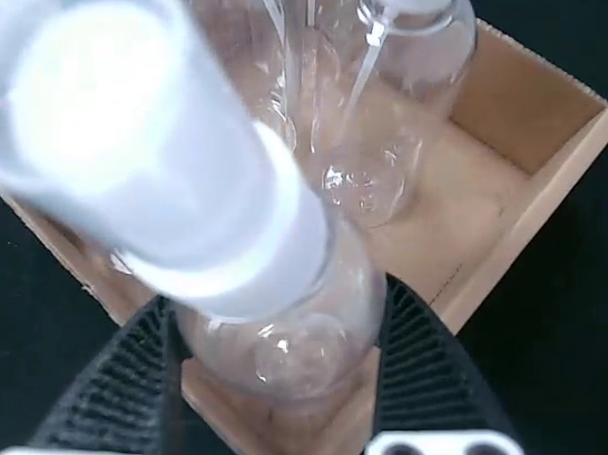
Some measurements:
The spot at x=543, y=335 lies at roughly 0.18m from the camera.
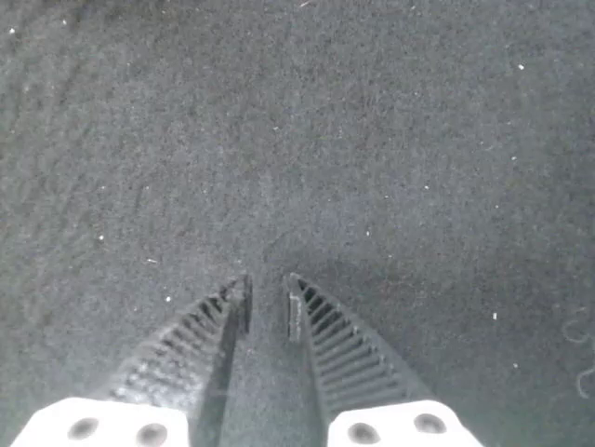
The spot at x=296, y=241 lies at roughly 0.15m from the camera.
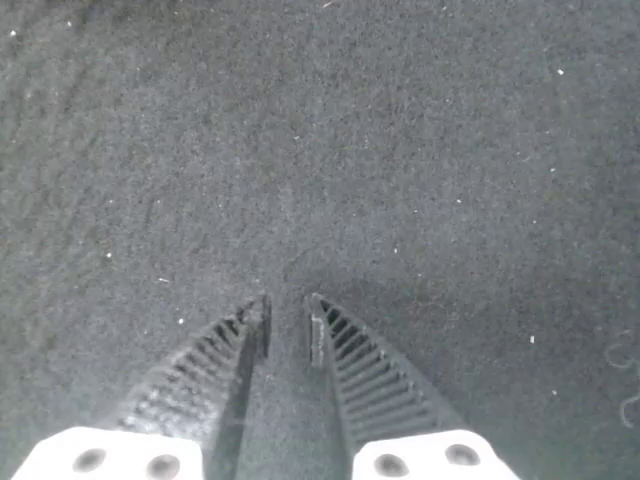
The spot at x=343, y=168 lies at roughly 0.15m from the camera.
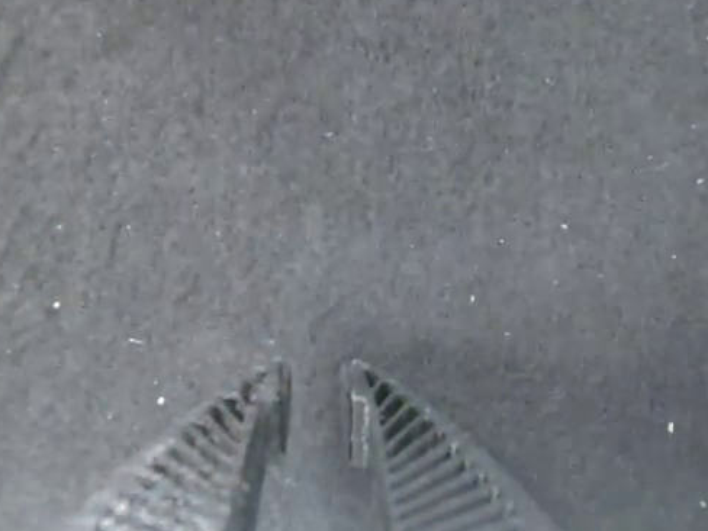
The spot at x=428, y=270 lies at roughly 0.14m from the camera.
